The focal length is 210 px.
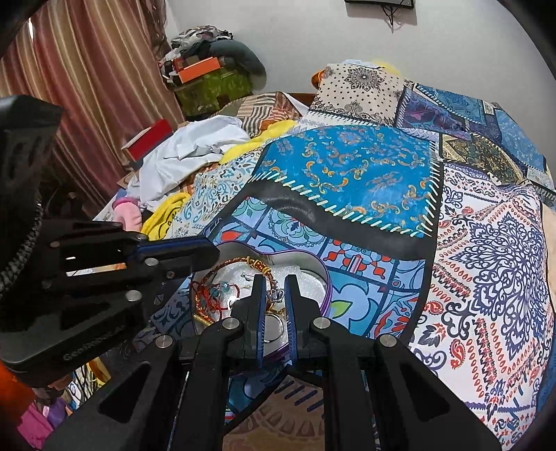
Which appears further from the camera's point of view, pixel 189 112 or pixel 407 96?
pixel 189 112

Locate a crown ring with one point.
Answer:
(275, 295)

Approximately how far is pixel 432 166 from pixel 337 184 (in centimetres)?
13.2

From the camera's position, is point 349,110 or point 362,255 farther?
point 349,110

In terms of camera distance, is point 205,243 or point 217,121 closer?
point 205,243

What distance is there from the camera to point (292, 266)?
15.5cm

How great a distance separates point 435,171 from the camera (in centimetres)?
19.6

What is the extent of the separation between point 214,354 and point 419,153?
0.321 meters

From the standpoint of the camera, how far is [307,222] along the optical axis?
0.656ft

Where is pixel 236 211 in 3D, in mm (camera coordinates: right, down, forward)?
(-35, -18, 216)

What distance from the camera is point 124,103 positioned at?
1.133 m

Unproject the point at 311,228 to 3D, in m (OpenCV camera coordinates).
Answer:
(0.037, -0.001, 0.196)

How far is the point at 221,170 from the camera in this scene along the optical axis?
0.289 metres

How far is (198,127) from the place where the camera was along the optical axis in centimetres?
76.7

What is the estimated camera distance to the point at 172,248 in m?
0.117

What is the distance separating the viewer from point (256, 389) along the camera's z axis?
114mm

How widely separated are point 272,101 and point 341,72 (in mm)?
485

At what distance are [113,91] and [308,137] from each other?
1.710 meters
